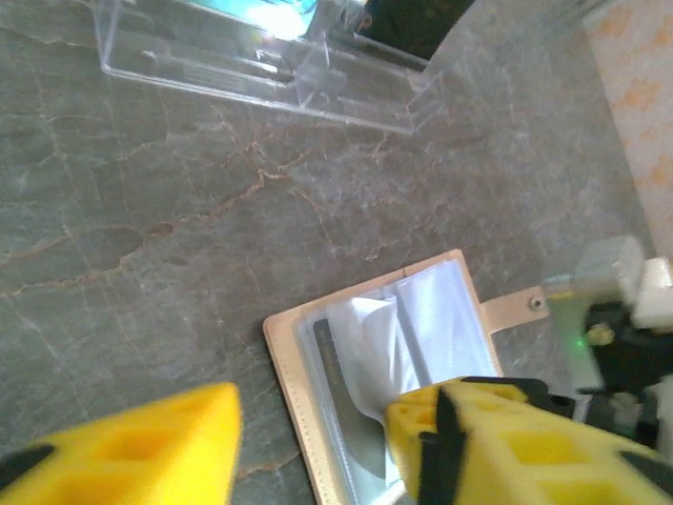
What distance along the pointing axis separates the jaws from the beige card holder at pixel column 283, row 363?
7.1 centimeters
Looking at the image, how far left or right of the fingertips is the beige card holder at pixel column 283, row 363?
2.3 centimeters to the left
